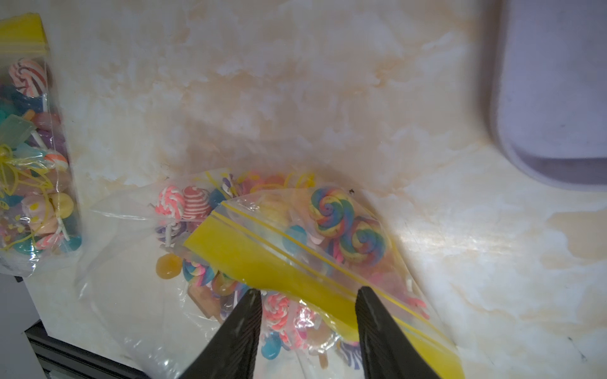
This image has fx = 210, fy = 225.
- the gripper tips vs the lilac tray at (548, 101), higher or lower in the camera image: lower
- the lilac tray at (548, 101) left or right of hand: right
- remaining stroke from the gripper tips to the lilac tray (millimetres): 34
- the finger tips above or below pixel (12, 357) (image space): above
